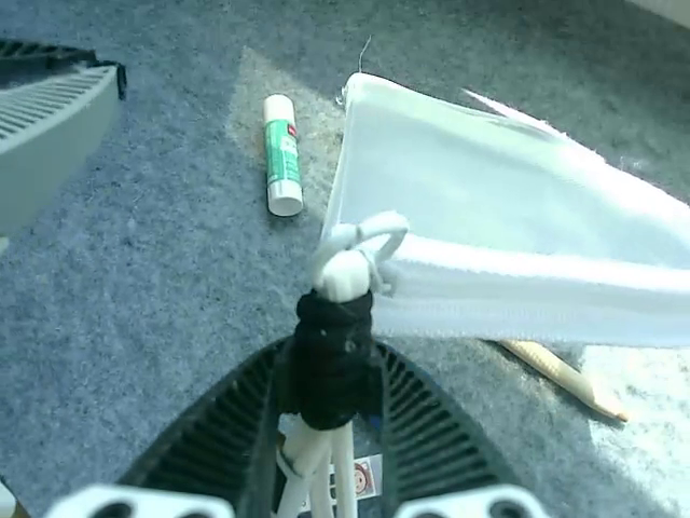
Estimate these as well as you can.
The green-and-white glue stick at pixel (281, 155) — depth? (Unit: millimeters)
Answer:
Close to 288 mm.
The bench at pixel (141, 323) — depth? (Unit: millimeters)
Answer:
Close to 259 mm.
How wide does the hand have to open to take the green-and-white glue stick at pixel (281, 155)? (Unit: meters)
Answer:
It measures about 0.02 m.
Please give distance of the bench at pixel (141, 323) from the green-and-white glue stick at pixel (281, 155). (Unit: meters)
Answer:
My estimate is 0.12 m.
